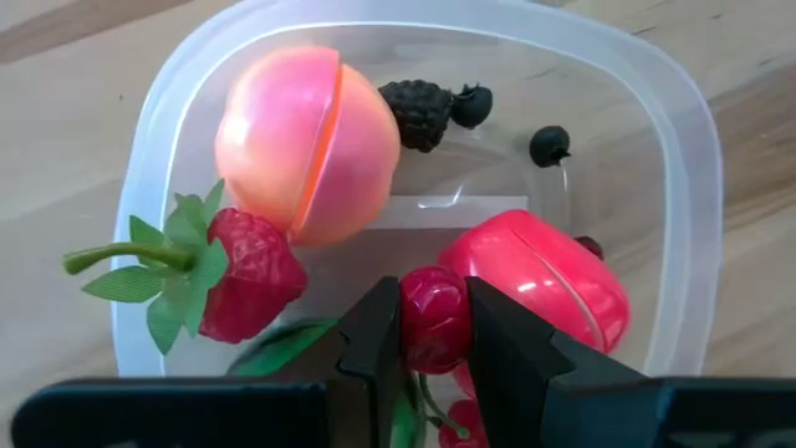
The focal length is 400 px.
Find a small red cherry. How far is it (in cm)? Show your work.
Position in the image: (435, 303)
Edges: (435, 266), (435, 373)
Apparent size = 373 - 266 = 107 px
Actual size: about 2.5 cm
Depth = focal length * actual size / apparent size = 400 * 2.5 / 107 = 9.3 cm
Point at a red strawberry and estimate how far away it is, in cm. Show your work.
Position in the image: (264, 281)
Edges: (250, 338), (260, 218)
Apparent size = sqrt((260 - 250)^2 + (338 - 218)^2) = 120 px
Actual size: about 3.1 cm
Depth = focal length * actual size / apparent size = 400 * 3.1 / 120 = 10.3 cm
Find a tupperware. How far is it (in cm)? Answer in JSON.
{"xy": [578, 76], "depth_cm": 16.4}
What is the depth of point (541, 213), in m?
0.165
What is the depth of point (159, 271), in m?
0.092
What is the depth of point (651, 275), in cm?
18.0
